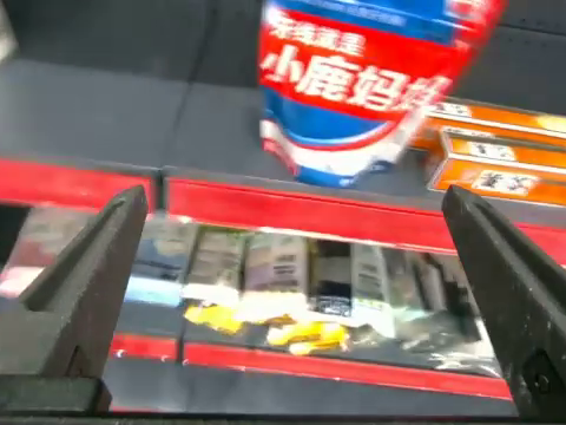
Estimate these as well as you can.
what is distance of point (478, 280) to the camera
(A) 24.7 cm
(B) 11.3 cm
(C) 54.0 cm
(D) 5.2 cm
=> B
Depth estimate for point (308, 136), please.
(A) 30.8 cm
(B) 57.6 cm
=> A
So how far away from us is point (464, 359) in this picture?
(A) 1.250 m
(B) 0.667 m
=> B
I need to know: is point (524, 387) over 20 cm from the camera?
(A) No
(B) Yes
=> A
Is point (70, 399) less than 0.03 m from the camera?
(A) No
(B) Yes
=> A
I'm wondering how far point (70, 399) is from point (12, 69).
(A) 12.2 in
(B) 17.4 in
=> B
